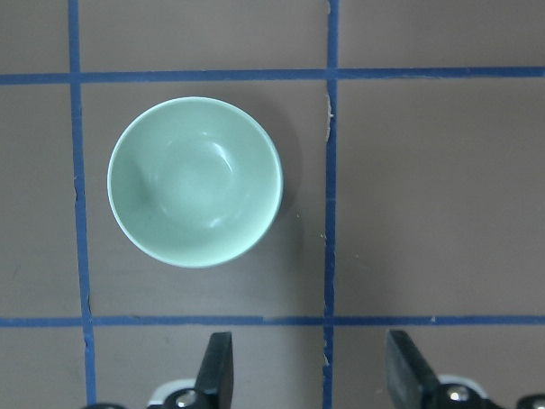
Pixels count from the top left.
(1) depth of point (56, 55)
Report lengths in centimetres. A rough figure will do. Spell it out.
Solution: Forty centimetres.
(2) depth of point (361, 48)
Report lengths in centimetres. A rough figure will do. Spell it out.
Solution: Thirty-nine centimetres.
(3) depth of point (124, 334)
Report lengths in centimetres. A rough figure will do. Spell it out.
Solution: Forty-two centimetres.
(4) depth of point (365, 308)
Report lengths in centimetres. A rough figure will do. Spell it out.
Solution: Forty-one centimetres.
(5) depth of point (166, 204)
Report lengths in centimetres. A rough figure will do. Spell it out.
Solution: Forty centimetres.
